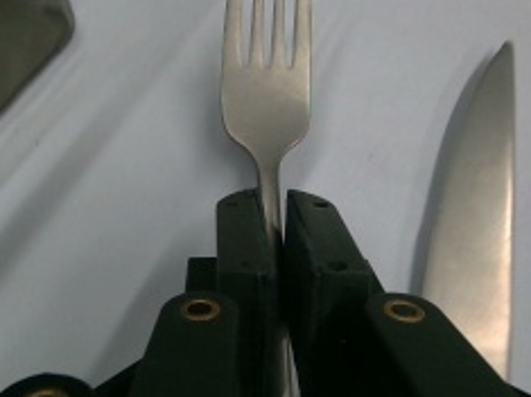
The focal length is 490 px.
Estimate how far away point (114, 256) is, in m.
0.121
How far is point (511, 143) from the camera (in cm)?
13.8
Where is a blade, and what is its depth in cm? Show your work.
Location: (468, 210)
Edge pixels: (428, 208), (512, 209)
Span in pixels = √((512 − 428)² + (209 − 208)²) = 84 px
Actual span ≈ 2.2 cm
Depth = focal length × actual span ÷ span in pixels = 490 × 2.2 ÷ 84 = 12.8 cm
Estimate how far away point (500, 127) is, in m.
0.141
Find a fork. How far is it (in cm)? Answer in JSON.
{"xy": [265, 82], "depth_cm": 11.9}
